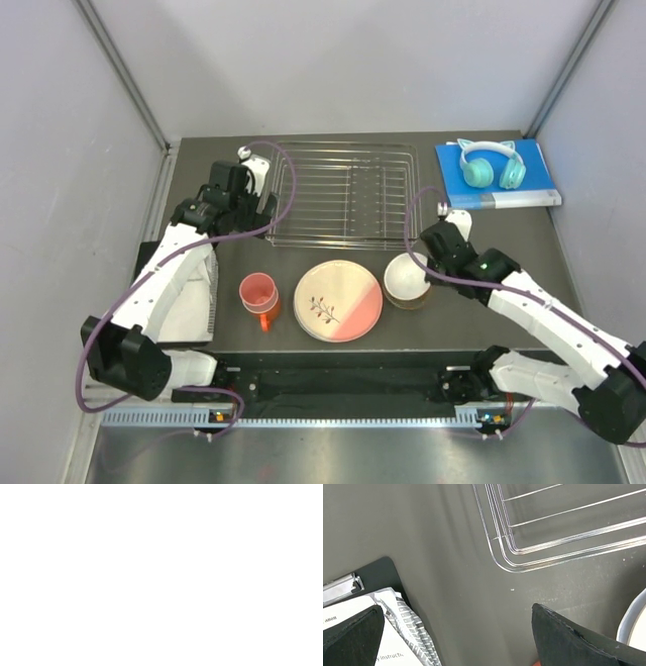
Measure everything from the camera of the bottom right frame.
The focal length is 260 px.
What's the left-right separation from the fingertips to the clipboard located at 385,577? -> left 0.102 m
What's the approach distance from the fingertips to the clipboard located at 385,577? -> 0.152 m
